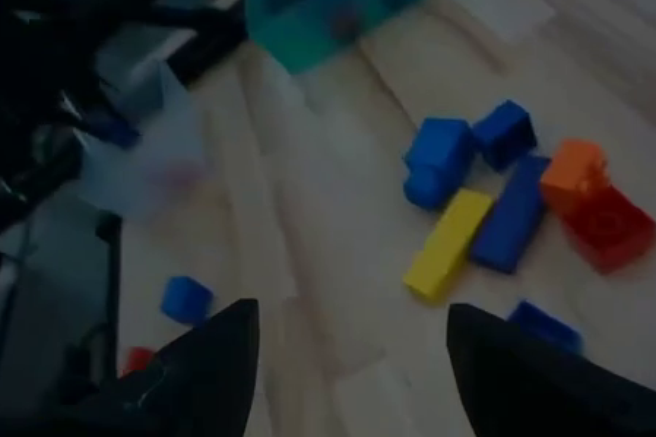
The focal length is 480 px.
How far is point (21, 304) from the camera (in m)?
2.430
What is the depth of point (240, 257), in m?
0.415
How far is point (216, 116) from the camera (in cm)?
56.3
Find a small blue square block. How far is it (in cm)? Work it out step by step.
Pixel: (184, 303)
Edge pixels: (165, 294), (209, 307)
Span in the image = √((209 − 165)² + (307 − 294)²) = 46 px
Real span ≈ 3.7 cm
Depth = focal length × real span / span in the image = 480 × 3.7 / 46 = 38.6 cm
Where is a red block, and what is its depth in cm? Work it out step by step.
Pixel: (609, 228)
Edge pixels: (588, 201), (634, 259)
Span in the image = √((634 − 588)² + (259 − 201)²) = 74 px
Real span ≈ 3.8 cm
Depth = focal length × real span / span in the image = 480 × 3.8 / 74 = 24.6 cm
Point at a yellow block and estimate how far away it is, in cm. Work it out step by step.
Pixel: (441, 257)
Edge pixels: (419, 294), (481, 193)
Span in the image = √((481 − 419)² + (294 − 193)²) = 119 px
Real span ≈ 7.6 cm
Depth = focal length × real span / span in the image = 480 × 7.6 / 119 = 30.7 cm
